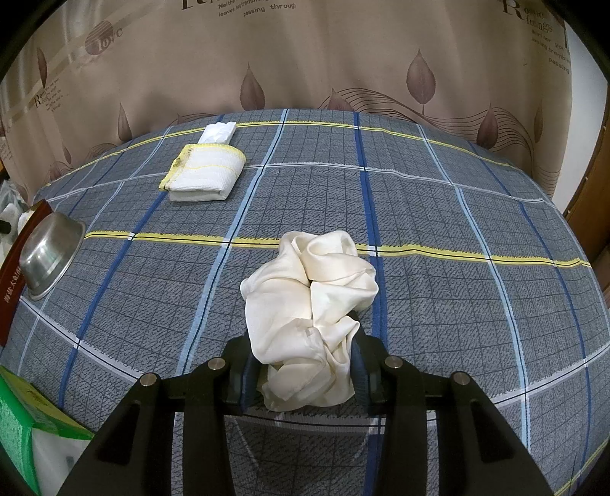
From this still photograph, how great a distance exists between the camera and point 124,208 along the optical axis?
0.673ft

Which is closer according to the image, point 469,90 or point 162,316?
point 162,316

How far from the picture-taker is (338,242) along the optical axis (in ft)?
0.381

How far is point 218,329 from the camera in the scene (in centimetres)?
12.3

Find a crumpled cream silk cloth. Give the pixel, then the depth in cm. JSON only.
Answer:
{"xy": [313, 298], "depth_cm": 9.7}

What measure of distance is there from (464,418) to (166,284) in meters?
0.175

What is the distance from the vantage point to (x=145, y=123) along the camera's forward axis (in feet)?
1.049

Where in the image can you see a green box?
[23,424]

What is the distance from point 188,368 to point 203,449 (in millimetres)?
79

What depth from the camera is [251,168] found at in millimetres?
232

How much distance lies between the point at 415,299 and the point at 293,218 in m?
0.106

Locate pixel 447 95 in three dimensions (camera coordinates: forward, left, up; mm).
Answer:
(259, -234, 265)

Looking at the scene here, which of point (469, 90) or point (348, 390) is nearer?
point (348, 390)

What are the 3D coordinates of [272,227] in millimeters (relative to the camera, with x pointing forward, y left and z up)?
(173, 23, 23)

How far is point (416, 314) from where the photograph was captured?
12.4 cm

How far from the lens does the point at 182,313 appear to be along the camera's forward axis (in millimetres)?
129

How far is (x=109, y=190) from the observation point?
238mm

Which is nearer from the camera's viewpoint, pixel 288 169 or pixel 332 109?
pixel 288 169

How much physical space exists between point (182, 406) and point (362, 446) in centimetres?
8.0
